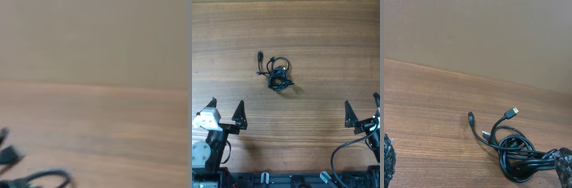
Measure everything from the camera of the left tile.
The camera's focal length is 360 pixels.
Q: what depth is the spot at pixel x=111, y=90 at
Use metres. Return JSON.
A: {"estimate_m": 0.702}
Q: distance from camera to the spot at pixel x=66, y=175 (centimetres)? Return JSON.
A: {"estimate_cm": 46.3}
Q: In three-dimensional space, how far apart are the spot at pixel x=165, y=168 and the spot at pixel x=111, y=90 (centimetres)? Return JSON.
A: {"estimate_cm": 28.9}
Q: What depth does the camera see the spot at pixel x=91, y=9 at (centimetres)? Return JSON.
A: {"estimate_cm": 67.8}
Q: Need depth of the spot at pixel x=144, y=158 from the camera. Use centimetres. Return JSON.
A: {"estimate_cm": 46.6}
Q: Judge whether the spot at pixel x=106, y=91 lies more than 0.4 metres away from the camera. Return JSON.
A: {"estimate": true}
